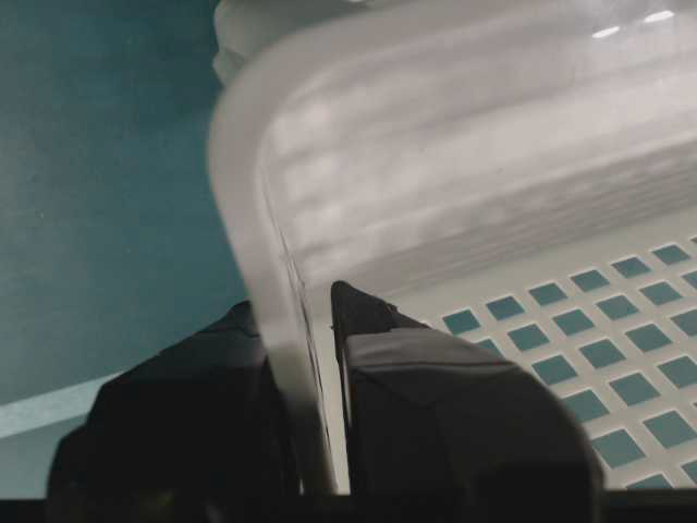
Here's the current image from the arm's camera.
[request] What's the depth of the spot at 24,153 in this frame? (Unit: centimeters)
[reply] Around 19.3 cm.
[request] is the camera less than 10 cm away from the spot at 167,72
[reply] No.
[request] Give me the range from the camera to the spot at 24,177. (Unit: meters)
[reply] Looks like 0.196 m.
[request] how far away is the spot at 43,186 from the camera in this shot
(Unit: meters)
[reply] The spot at 43,186 sits about 0.199 m away.
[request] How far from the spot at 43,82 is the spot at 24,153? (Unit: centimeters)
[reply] Around 2.1 cm.
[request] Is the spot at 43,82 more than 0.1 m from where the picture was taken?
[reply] Yes.
